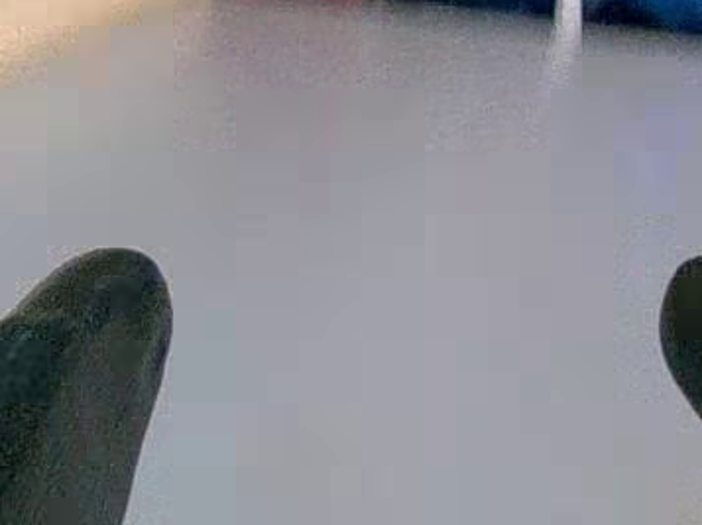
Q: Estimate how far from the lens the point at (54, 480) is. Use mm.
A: 67 mm.
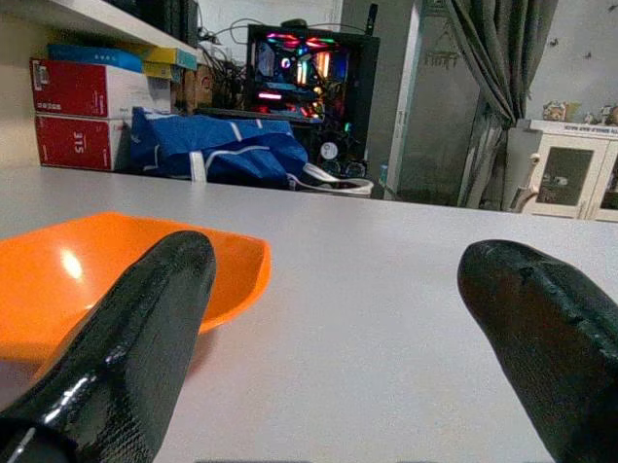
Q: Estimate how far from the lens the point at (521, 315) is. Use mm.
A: 78 mm.
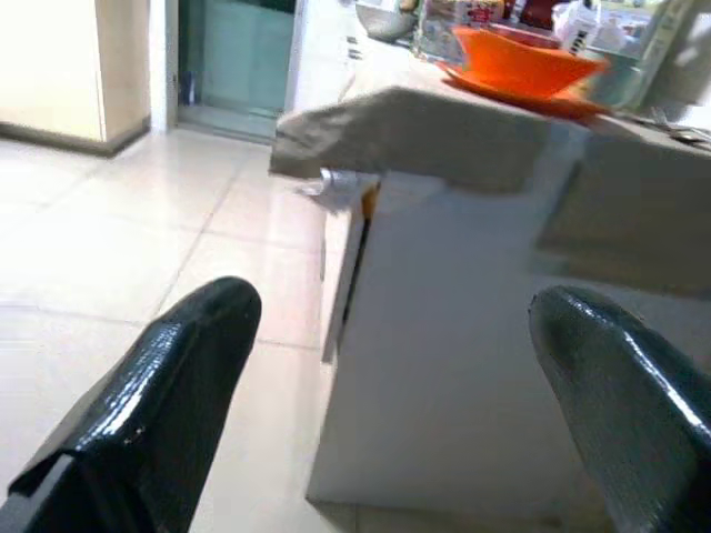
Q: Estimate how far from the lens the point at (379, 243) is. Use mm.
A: 554 mm.
